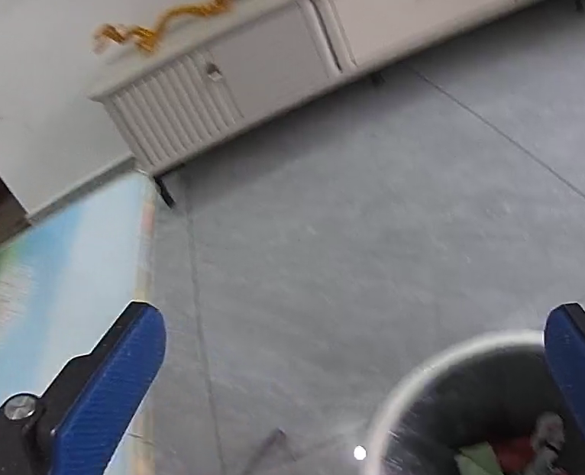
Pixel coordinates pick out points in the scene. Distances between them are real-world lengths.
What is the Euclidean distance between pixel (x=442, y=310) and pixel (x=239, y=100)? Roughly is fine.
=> It's about 79cm.
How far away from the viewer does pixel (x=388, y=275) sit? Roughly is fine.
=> About 87cm from the camera.
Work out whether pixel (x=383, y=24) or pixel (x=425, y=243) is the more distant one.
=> My answer is pixel (x=383, y=24).
